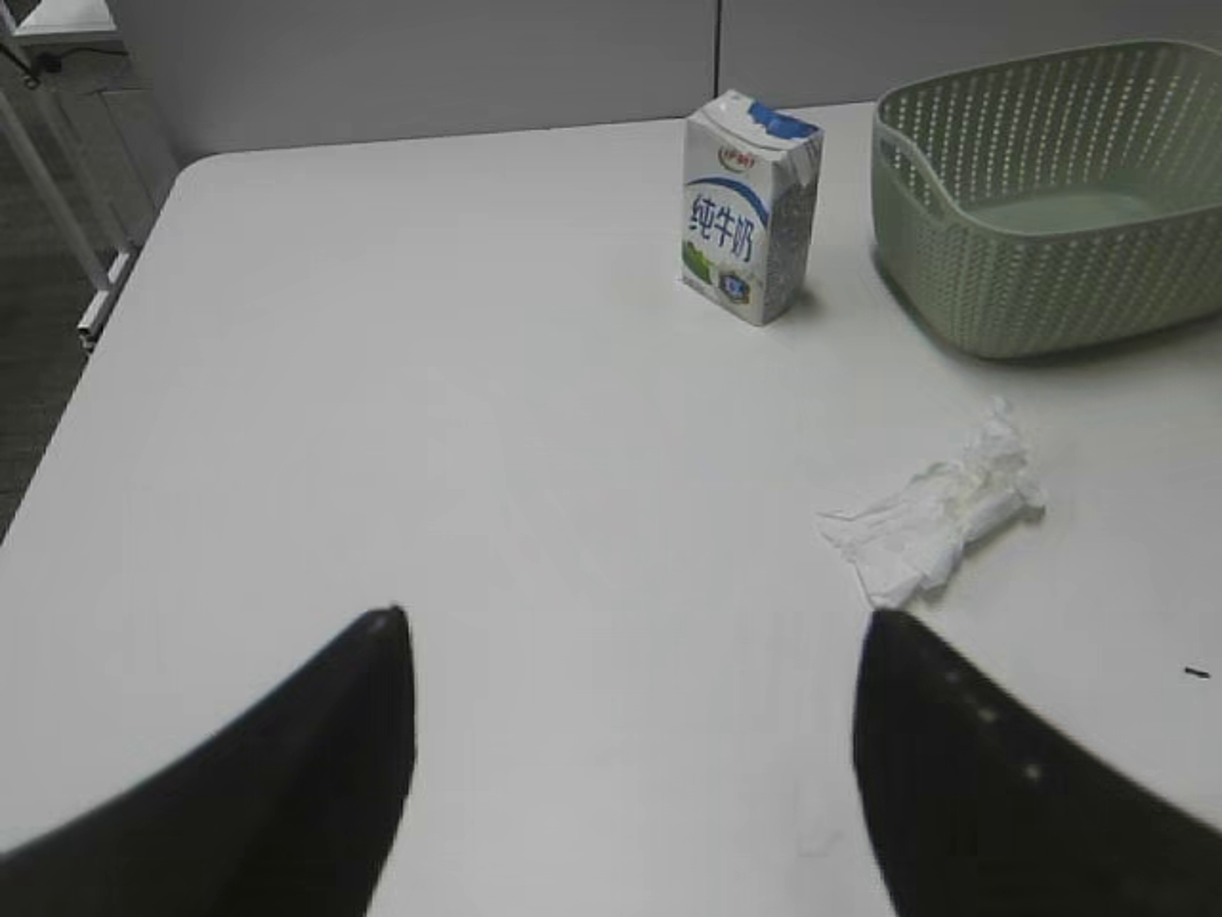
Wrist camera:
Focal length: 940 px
From the image, the width of the grey-and-blue carton at x=753, y=213 is estimated at 0.067 metres.
The longest side of the grey-and-blue carton at x=753, y=213 is approximately 0.107 metres.
